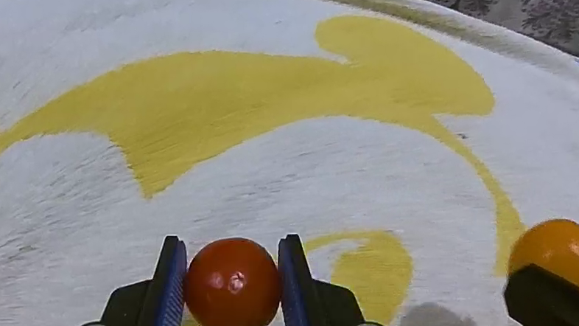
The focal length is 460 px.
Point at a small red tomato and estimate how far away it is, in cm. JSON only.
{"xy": [230, 287], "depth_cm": 11.1}
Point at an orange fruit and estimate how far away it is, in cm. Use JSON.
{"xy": [561, 247], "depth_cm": 11.6}
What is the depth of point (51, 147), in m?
0.21
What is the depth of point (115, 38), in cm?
28.1
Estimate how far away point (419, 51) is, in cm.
35.5
